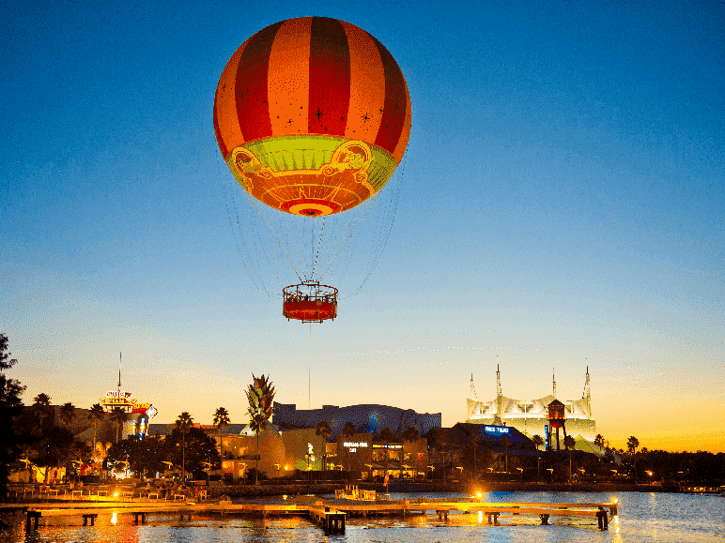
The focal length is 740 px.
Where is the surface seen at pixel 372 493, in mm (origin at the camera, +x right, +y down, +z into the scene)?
(842, 19148, 63356)

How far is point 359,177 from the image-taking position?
29.8m

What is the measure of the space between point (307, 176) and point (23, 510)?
50519 millimetres

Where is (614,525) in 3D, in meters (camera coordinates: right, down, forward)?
(23.60, 23.81, 69.04)

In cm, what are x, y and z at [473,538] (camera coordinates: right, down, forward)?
(800, 1925, 5300)

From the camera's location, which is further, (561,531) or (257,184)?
(561,531)

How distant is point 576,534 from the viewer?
58.2m

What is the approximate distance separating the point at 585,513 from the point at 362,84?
4717 centimetres

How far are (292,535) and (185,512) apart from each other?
35.9ft

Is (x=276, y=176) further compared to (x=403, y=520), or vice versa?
(x=403, y=520)

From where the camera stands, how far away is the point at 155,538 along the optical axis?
50.4 metres

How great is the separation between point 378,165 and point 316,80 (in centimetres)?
466

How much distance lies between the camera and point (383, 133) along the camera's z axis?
29.1 m

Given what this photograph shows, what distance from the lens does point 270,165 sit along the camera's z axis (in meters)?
29.0

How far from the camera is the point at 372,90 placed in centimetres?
2799

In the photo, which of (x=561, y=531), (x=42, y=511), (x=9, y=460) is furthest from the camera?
(x=561, y=531)

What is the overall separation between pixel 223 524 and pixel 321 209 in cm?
3751

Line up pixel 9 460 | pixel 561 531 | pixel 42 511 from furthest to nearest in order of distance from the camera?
pixel 561 531 > pixel 42 511 > pixel 9 460

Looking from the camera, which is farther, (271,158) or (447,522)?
(447,522)

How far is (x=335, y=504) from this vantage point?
56.5 m

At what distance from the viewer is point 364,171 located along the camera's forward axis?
97.1ft

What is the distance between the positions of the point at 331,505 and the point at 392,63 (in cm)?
3476

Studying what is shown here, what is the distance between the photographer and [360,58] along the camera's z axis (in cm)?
2781
